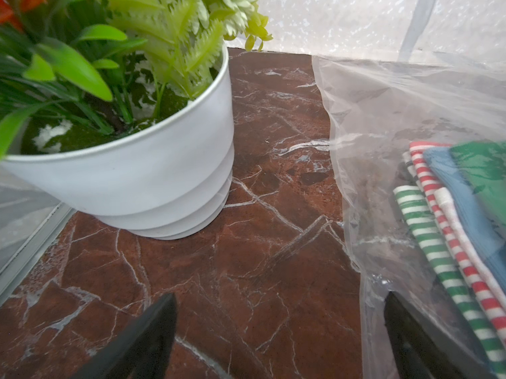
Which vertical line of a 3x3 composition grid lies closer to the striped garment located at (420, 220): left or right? right
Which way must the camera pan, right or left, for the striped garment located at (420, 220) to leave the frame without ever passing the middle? left
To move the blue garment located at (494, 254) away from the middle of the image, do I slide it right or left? right
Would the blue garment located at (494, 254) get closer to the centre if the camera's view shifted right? yes
